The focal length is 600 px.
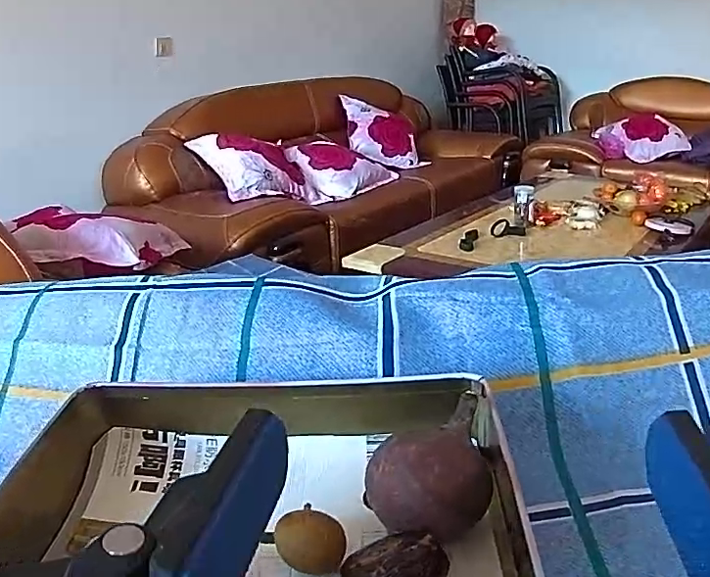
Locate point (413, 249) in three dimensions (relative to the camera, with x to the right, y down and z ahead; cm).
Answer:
(15.6, -10.4, 159.5)

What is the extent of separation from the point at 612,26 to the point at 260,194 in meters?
2.88

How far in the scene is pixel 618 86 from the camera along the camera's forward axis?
346.3 cm

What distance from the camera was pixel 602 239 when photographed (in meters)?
1.55

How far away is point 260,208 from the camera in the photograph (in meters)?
2.07

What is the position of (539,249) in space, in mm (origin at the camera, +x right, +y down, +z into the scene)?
(479, -101, 1517)

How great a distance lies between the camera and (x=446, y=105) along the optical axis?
4.06 meters

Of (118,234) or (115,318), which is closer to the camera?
(115,318)

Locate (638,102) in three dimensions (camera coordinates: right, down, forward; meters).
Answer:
(1.720, -1.154, 3.289)

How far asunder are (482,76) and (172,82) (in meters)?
2.05

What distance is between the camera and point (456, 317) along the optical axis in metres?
0.32

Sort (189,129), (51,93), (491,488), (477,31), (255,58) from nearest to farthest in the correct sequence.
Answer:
(491,488), (51,93), (189,129), (255,58), (477,31)

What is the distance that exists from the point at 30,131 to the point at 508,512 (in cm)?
248.4

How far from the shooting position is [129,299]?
35.1cm

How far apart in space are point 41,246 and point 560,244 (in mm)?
1307

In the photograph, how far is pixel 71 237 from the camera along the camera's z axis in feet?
4.40

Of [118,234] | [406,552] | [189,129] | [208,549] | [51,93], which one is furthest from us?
[189,129]

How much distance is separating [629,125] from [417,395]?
330.6 cm

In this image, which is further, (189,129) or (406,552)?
(189,129)

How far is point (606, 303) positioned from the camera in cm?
30.3

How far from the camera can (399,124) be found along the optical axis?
3.15 metres

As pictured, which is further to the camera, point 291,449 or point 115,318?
point 115,318

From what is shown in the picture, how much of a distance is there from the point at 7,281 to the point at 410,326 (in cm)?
93.9
